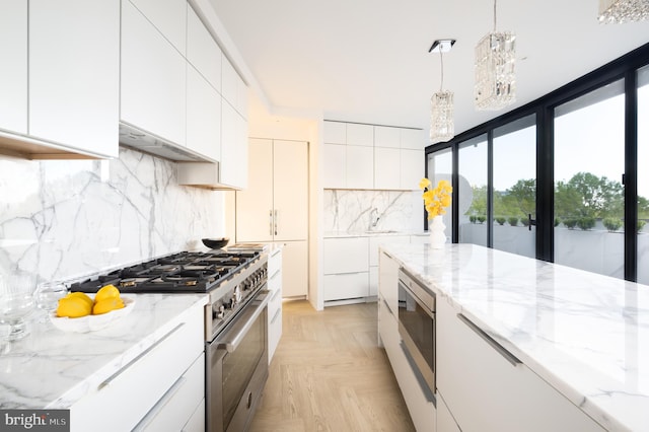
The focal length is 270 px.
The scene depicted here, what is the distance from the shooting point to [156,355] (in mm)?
785

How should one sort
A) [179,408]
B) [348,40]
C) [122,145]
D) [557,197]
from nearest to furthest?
[179,408] < [122,145] < [348,40] < [557,197]

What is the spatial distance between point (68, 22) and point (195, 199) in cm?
154

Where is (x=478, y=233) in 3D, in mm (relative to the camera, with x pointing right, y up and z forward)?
(2533, -293, 4398)

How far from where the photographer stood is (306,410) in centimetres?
177

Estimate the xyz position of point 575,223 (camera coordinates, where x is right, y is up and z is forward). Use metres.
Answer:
(2.74, -0.08, 2.92)

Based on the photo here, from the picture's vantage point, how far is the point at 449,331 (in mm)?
1079

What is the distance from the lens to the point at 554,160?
3.16 meters

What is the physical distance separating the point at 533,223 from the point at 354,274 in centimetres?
238

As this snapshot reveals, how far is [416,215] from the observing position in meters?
4.63

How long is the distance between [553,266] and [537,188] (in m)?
2.29

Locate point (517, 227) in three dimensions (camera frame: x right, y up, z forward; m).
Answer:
(2.63, -0.16, 3.63)

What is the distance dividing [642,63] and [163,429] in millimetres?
3978

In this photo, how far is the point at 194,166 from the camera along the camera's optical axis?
2.00m

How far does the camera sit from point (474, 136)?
438 cm

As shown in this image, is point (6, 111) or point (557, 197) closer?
point (6, 111)

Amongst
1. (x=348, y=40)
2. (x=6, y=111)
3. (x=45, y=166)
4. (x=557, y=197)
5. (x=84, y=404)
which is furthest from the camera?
(x=557, y=197)

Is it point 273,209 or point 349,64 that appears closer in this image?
point 349,64

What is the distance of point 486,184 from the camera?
417 centimetres

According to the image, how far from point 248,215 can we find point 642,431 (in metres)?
3.65

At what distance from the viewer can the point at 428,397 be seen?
4.23 feet

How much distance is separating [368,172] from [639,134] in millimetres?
2729
